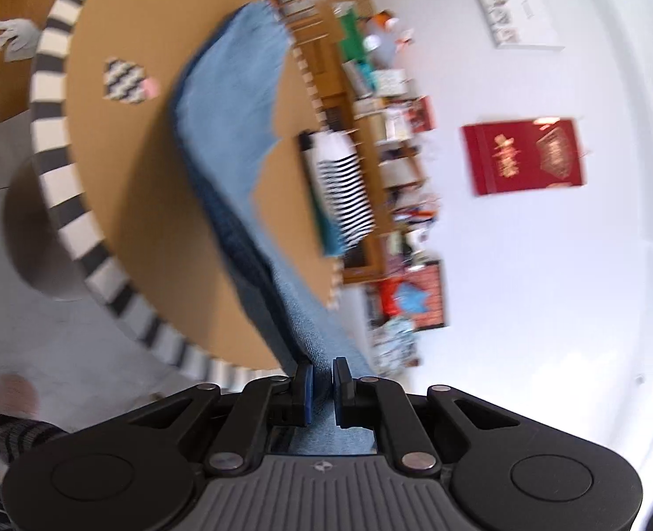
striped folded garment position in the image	345,185
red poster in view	YES
